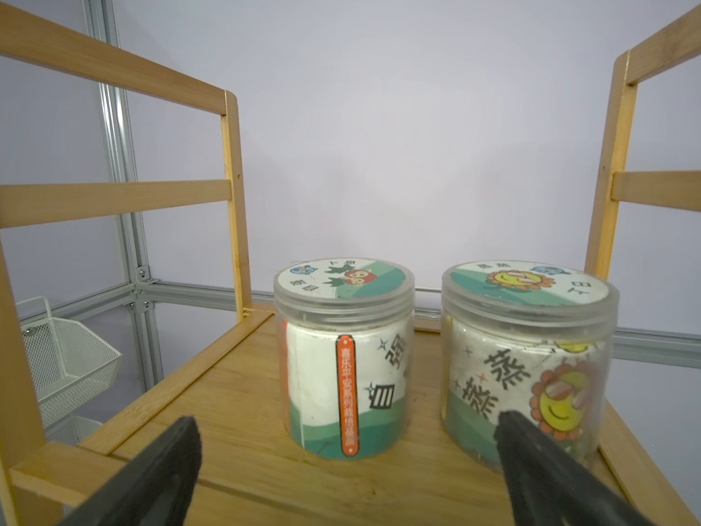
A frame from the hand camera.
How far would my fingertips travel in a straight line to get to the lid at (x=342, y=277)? ~97mm
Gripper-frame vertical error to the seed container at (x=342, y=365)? 30mm down
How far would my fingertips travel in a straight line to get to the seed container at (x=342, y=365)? ~63mm
